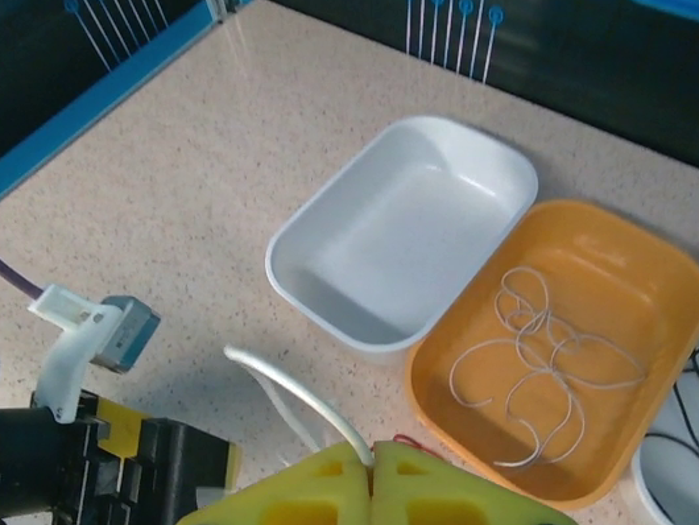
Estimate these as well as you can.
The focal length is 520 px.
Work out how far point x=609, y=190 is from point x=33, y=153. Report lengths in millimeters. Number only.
676
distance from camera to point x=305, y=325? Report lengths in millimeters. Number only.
481
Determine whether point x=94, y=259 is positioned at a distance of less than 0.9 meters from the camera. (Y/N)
Y
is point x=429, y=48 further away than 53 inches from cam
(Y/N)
N
